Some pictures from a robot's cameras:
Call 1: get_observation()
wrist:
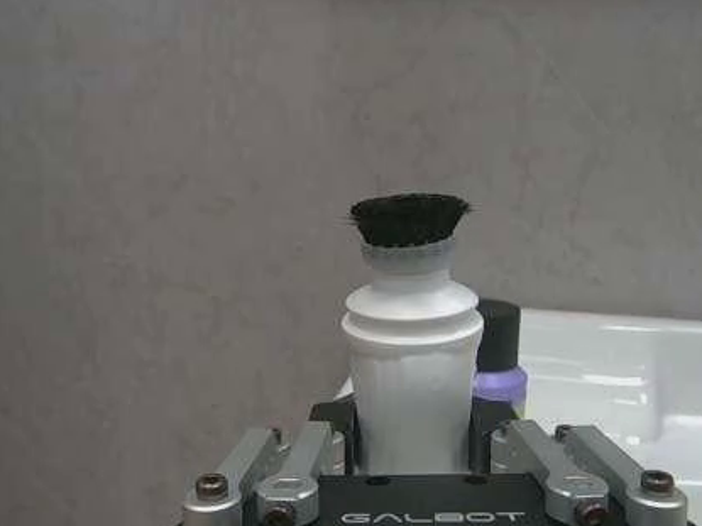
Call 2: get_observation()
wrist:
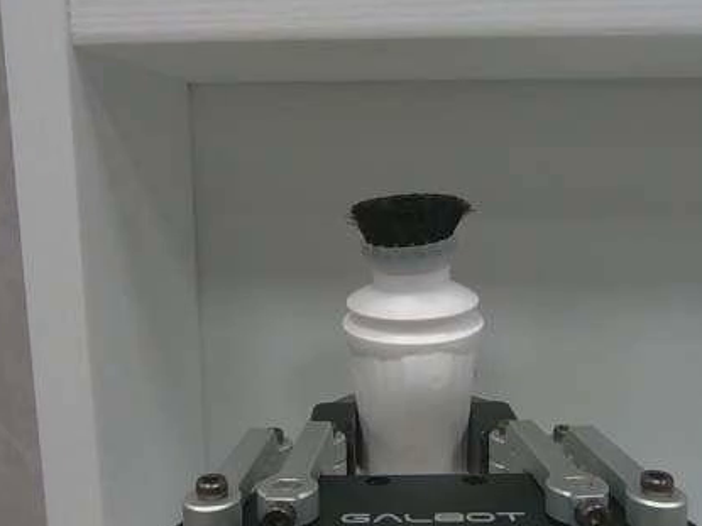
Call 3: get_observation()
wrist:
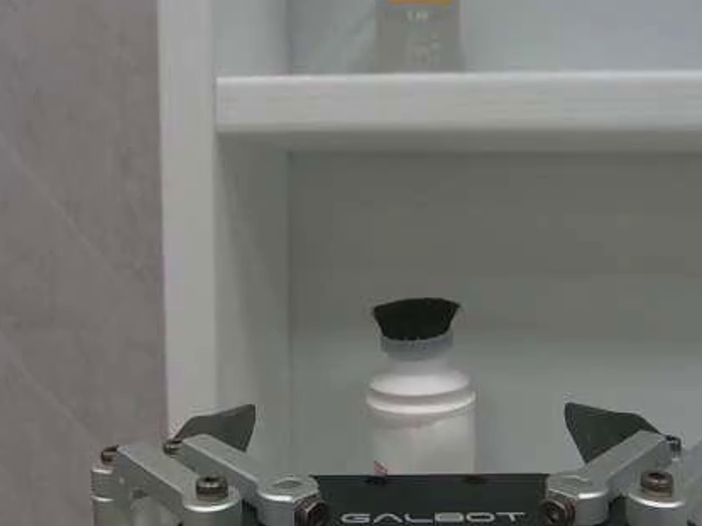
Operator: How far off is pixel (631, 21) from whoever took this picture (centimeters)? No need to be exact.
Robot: ~26 centimetres
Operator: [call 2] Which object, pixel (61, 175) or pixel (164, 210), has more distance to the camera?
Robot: pixel (164, 210)
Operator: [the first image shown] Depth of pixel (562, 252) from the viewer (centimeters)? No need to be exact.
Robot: ~51 centimetres
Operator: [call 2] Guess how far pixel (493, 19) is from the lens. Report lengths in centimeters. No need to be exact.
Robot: ~16 centimetres
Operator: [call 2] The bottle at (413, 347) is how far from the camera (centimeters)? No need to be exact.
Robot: ~18 centimetres
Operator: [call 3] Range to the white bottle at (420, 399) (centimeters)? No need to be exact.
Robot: ~23 centimetres
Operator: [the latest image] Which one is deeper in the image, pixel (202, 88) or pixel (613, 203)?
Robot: pixel (613, 203)
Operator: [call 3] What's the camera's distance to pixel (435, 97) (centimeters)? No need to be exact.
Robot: ~20 centimetres
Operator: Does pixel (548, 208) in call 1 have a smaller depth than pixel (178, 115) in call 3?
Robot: no
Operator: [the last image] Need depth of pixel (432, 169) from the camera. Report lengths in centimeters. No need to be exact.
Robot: ~28 centimetres
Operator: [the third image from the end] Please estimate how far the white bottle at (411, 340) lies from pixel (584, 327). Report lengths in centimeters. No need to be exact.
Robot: ~35 centimetres
